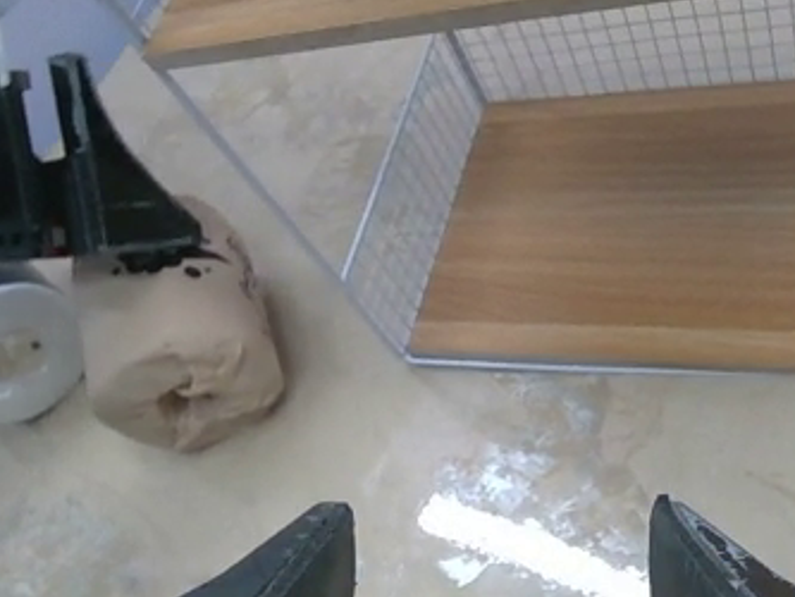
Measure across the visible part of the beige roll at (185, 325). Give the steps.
Actual span ~ 10.4 cm
Opposite edges: (83, 360), (260, 301)
Span in pixels = sqrt((260 - 83)**2 + (360 - 301)**2) = 187 px
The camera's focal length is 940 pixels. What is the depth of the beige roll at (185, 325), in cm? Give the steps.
Depth = focal length * actual span / span in pixels = 940 * 10.4 / 187 = 52.3 cm
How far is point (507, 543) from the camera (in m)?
0.484
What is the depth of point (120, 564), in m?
0.569
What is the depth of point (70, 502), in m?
0.607
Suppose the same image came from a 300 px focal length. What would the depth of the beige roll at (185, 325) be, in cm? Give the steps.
Depth = focal length * actual span / span in pixels = 300 * 10.4 / 187 = 16.7 cm
